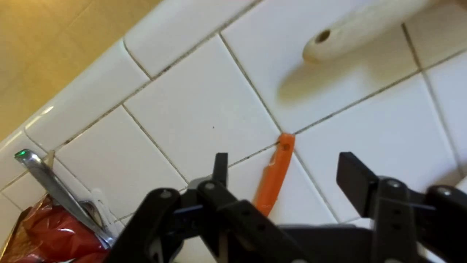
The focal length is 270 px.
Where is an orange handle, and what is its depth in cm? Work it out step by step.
Position in the image: (274, 176)
Edges: (263, 169), (284, 177)
Size in the image = √((284 − 263)² + (177 − 169)²) = 22 px
Physical size ≈ 2.1 cm
Depth = focal length × physical size / size in the image = 270 × 2.1 / 22 = 25.8 cm
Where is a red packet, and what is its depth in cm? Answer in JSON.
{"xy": [62, 231], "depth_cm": 30.3}
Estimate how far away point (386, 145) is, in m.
0.224
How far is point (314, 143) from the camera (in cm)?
23.3
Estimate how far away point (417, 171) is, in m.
0.230
